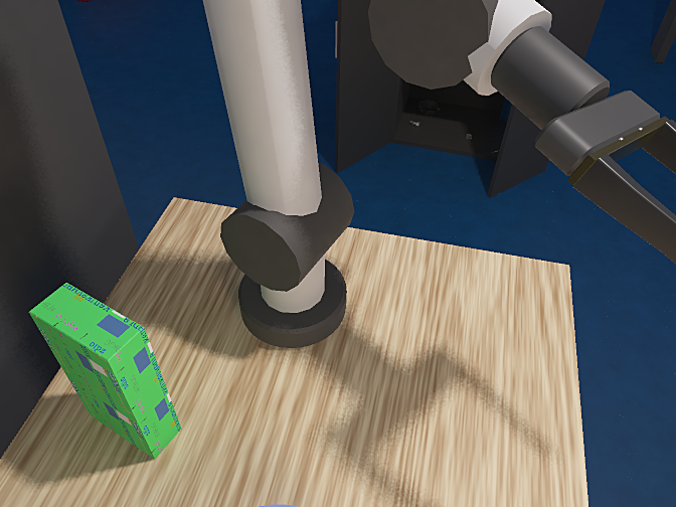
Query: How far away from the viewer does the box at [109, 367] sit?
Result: Maybe 45.5cm.
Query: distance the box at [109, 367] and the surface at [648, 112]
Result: About 46.0cm.
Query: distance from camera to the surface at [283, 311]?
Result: The depth is 65.8cm.
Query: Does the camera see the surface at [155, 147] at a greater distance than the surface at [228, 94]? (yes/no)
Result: Yes.
